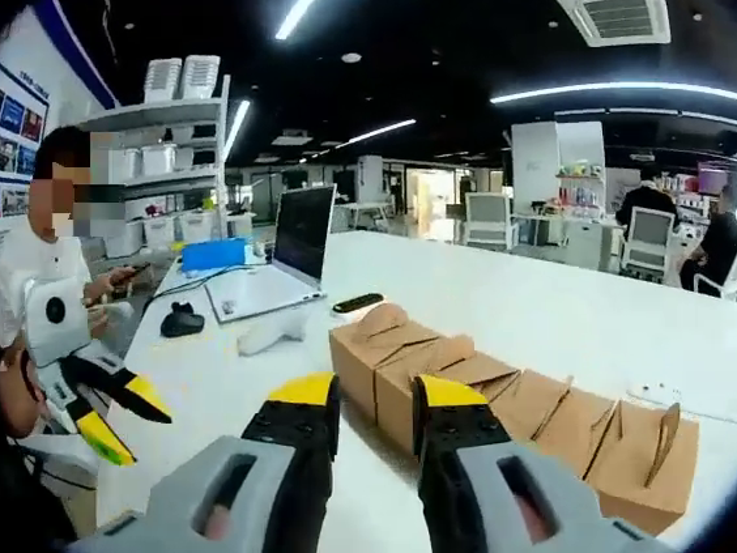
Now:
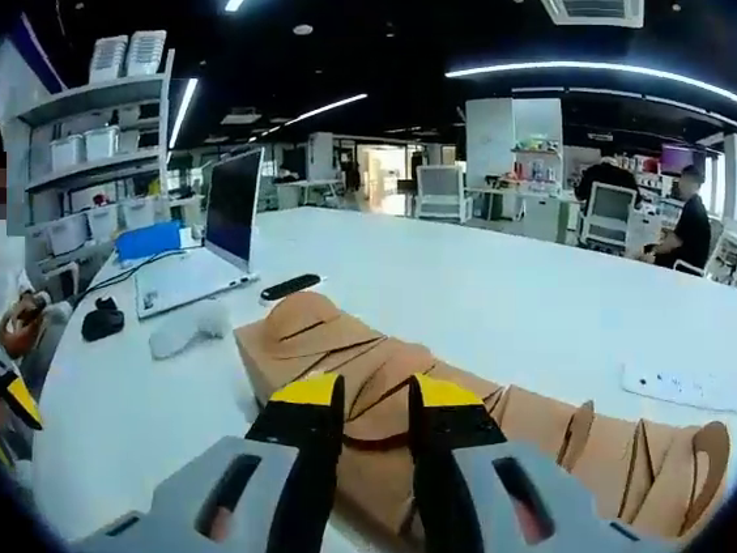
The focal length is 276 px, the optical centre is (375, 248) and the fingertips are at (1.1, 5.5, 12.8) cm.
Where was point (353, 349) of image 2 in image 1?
[420, 344]
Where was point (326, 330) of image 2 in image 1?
[402, 332]
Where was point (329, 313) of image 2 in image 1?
[403, 320]
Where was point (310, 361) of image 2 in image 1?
[388, 353]
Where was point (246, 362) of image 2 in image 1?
[336, 357]
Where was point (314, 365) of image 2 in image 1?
[388, 357]
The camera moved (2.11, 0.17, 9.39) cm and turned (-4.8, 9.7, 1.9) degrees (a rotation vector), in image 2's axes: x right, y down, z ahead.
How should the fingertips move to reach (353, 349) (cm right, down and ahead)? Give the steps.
Same point in image 1: (420, 344)
Lens distortion: small
Corrected for the turn = (420, 344) rotated by (4.8, -9.7, -1.9) degrees = (375, 317)
Disparity in y = 317 - 349 = -32 px
Pixels from centre = 317 - 248 = 69 px
Depth = (focal length · move down - pixels from centre · move ahead) / disparity = (276 · 0.17 - 69 · 9.39) / (-32) = (46.92 - 647.91) / (-32) = -600.99 / (-32) = 18.8 cm
Right of the camera ≈ -1.6 cm
Down from the camera ≈ 7.3 cm
From the fingertips = (right, down, depth) - fingertips = (-1.6, 7.3, 18.8) - (1.1, 5.5, 12.8) = (-2.7, 1.8, 6.0) cm
Between the fingers? no
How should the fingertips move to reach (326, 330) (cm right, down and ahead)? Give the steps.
Same point in image 1: (402, 332)
Lens distortion: too large to triangulate
Estimated depth ≈ 21.1 cm
Right of the camera ≈ -3.9 cm
Down from the camera ≈ 6.5 cm
From the fingertips = (right, down, depth) - fingertips = (-3.9, 6.5, 21.1) - (1.1, 5.5, 12.8) = (-5.0, 1.0, 8.3) cm
Between the fingers? no
